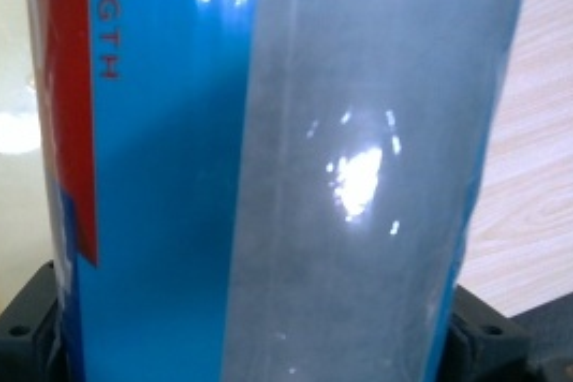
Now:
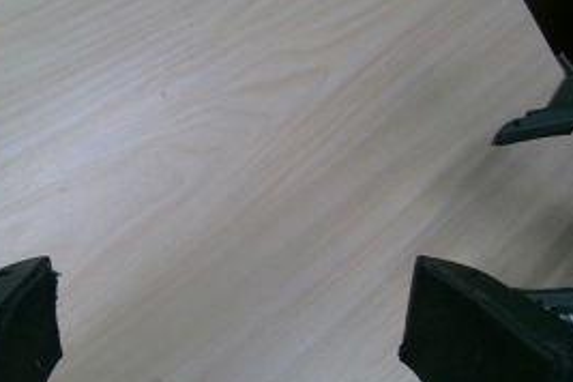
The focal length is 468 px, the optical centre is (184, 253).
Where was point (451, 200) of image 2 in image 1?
out of view
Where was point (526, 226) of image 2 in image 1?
out of view
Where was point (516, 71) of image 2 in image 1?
out of view
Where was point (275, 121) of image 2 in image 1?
out of view
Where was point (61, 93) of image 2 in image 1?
out of view
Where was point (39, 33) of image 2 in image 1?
out of view
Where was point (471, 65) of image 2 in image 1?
out of view
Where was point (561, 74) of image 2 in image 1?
out of view
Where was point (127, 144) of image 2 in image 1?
out of view
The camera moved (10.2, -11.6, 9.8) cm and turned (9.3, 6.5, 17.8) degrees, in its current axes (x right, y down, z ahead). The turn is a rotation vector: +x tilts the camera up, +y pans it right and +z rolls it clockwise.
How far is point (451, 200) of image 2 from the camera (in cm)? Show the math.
Same point in image 1: out of view, so can't triangulate
Depth by eye: about 32.1 cm
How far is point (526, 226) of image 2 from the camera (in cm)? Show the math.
Same point in image 1: out of view, so can't triangulate
Depth by eye: about 34.0 cm
